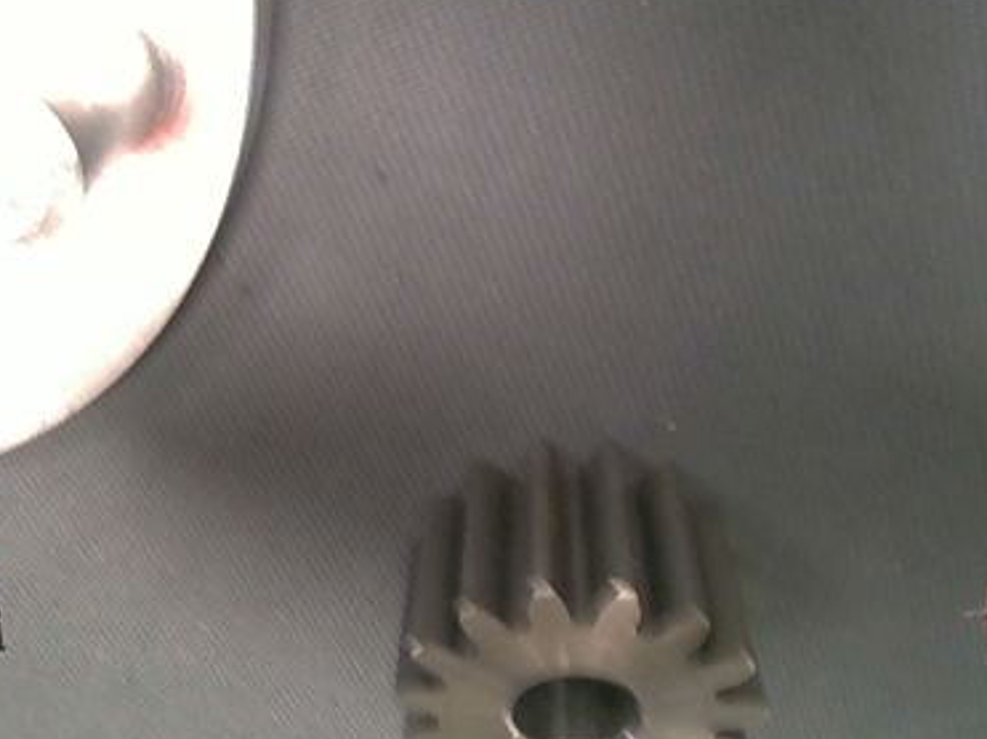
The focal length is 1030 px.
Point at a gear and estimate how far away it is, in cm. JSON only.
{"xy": [583, 623], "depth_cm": 10.7}
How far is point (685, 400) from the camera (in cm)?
12.0
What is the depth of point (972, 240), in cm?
10.7
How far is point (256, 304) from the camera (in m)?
0.118
